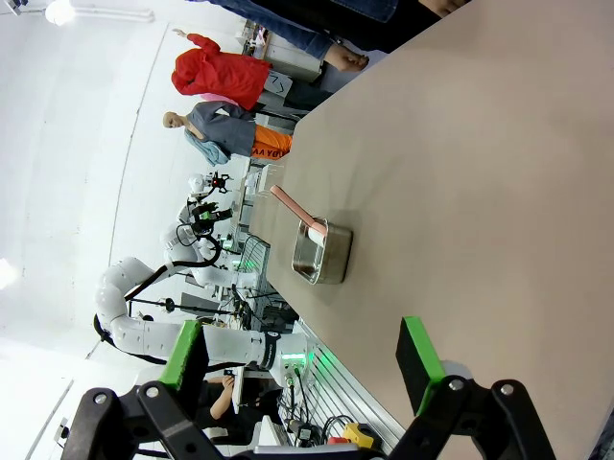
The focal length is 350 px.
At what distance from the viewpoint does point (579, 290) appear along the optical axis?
0.722 feet

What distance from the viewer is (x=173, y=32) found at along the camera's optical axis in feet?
12.693

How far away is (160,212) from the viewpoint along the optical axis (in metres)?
4.156

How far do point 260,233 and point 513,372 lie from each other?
2313mm

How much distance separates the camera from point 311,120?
106.6cm

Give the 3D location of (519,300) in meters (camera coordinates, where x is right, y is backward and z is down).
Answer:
(0.198, -0.282, 0.061)

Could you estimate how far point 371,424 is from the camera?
27.49 inches

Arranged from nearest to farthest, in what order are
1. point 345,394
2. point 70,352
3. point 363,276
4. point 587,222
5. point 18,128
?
point 587,222 < point 363,276 < point 345,394 < point 18,128 < point 70,352

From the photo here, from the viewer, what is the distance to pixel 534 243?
0.276m

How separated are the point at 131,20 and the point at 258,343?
15.424 feet

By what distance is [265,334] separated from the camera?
3.616ft

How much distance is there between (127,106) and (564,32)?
4.632 m

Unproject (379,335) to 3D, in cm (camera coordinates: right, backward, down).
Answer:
(10.6, -50.1, 15.0)

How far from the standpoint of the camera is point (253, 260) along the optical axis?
250.2cm

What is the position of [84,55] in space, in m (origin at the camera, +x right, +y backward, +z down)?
(-2.949, -3.484, -2.386)

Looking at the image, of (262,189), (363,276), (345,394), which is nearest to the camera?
(363,276)

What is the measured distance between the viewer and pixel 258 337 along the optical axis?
1084 mm

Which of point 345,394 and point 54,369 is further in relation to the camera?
point 54,369

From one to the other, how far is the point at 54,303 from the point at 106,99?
2.781m

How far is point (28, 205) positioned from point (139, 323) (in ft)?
13.251

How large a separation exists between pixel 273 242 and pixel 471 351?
3.198 feet

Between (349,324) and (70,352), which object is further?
(70,352)

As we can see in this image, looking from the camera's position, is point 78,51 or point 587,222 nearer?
point 587,222
